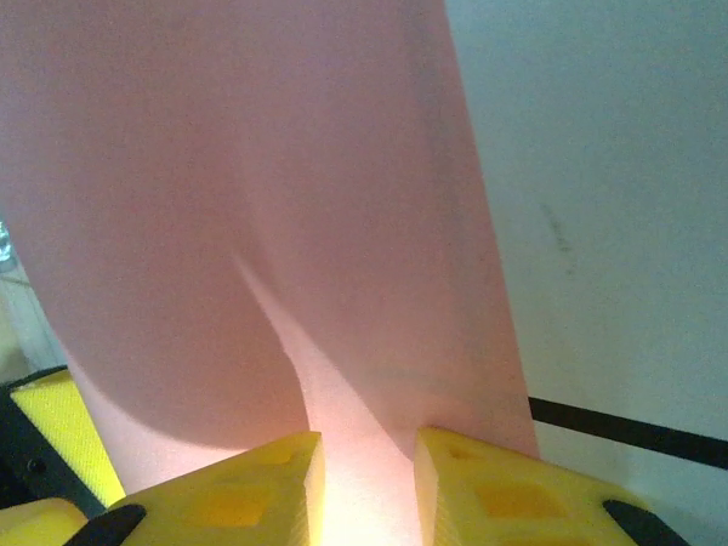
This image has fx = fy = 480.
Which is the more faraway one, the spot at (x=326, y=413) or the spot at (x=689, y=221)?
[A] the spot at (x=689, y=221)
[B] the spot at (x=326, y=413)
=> [B] the spot at (x=326, y=413)
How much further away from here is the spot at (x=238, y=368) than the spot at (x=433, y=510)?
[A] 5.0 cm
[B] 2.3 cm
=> [A] 5.0 cm
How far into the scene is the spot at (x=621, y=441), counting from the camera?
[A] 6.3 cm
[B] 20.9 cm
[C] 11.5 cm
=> [A] 6.3 cm
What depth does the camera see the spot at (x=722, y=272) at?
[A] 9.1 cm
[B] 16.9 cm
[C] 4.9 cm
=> [C] 4.9 cm
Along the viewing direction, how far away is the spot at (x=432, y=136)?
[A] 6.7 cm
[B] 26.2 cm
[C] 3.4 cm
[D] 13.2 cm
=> [A] 6.7 cm
